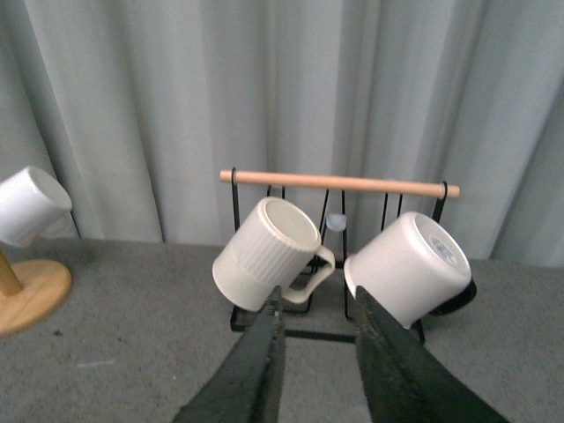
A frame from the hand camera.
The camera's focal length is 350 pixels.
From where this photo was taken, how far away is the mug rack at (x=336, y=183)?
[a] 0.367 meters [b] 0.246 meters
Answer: a
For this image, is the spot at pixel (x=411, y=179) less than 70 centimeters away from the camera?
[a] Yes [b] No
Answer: a
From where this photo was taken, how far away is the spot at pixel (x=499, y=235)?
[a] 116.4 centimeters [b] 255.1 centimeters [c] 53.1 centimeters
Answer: c
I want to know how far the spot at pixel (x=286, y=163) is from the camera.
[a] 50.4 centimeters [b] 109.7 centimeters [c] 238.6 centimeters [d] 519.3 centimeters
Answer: a
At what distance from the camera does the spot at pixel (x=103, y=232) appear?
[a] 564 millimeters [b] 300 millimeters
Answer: a
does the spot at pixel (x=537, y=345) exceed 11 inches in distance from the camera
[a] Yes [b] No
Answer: a
